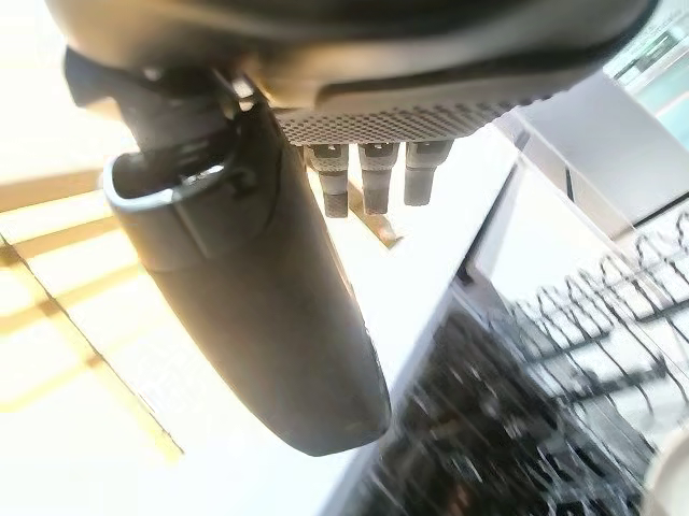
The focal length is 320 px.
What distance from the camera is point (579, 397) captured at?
44.0cm

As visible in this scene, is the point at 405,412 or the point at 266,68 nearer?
the point at 266,68

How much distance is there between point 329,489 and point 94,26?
0.238m

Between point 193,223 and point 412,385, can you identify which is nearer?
point 193,223

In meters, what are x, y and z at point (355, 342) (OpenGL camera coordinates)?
(0.003, -0.018, -0.080)

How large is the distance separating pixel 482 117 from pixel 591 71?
2.0 cm

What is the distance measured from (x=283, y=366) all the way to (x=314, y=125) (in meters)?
0.055

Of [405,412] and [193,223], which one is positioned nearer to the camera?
[193,223]

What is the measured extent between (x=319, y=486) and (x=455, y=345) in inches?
10.61

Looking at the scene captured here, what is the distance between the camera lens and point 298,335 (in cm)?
6.8

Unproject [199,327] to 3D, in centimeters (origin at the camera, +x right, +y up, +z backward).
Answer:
(-2.9, -1.2, -6.7)

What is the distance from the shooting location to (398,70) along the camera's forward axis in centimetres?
5.4

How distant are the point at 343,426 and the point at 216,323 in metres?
0.049

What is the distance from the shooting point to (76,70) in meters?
0.049

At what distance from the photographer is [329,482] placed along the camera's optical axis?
20.9cm

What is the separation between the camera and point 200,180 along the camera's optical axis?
0.168ft

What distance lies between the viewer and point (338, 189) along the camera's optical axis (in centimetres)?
16.0

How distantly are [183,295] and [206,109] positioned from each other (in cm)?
3.3

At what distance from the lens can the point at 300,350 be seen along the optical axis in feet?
0.231

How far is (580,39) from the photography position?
0.179 ft

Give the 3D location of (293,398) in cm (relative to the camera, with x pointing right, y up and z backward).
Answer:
(-1.2, -3.1, -7.9)
